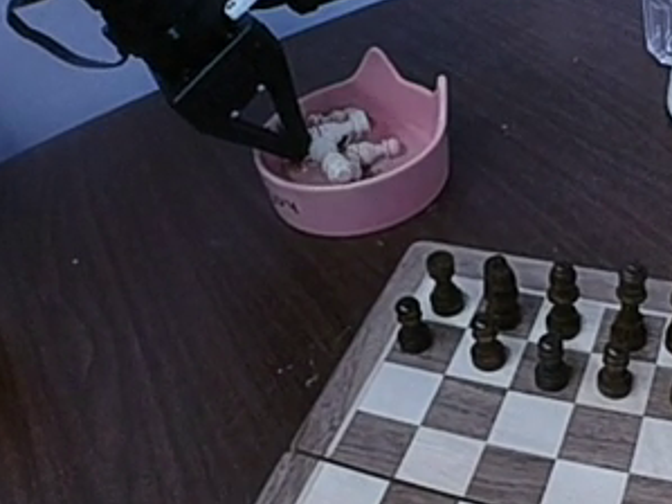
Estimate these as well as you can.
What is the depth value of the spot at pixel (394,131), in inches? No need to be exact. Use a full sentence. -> By my estimate, the spot at pixel (394,131) is 21 inches from the camera.
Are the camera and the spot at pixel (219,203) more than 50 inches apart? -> No.
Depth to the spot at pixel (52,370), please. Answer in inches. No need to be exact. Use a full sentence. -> Measured from the camera, the spot at pixel (52,370) is 17 inches away.
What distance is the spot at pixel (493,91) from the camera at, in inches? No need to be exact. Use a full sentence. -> In camera coordinates, the spot at pixel (493,91) has a depth of 22 inches.
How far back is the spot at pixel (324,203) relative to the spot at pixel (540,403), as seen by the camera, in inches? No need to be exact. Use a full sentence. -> Seen from the camera, the spot at pixel (324,203) lies further off than the spot at pixel (540,403) by about 5 inches.
